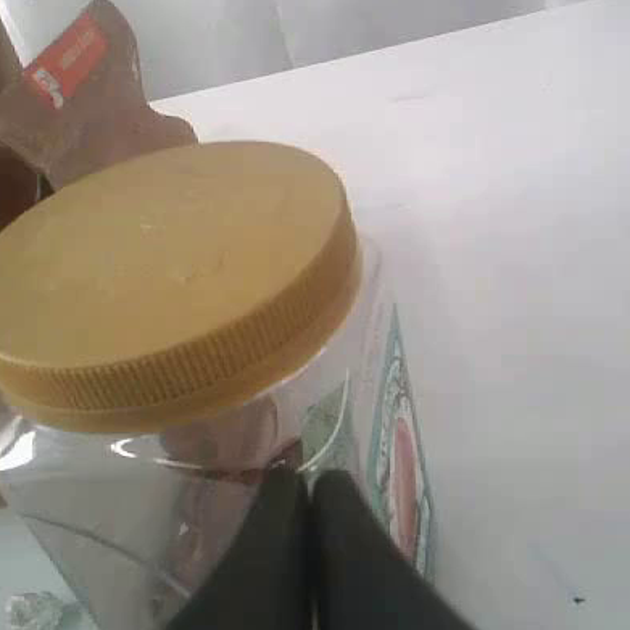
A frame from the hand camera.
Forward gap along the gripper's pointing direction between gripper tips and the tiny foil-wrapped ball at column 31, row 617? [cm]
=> In the gripper's forward direction, the gap from the tips to the tiny foil-wrapped ball at column 31, row 617 measures 15.4 cm.
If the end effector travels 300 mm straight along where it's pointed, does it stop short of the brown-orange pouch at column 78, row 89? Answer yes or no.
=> No
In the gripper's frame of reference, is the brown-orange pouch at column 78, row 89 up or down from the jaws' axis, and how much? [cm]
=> The gripper's vertical error to the brown-orange pouch at column 78, row 89, expressed in its own frame, is 5.0 cm up.
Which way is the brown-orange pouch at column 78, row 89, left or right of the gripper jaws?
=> Relative to the end effector, the brown-orange pouch at column 78, row 89 falls on the left.
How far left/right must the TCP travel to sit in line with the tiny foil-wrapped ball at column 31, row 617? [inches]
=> To be in line with the tiny foil-wrapped ball at column 31, row 617, the fingertips should slide 4.0 in left.
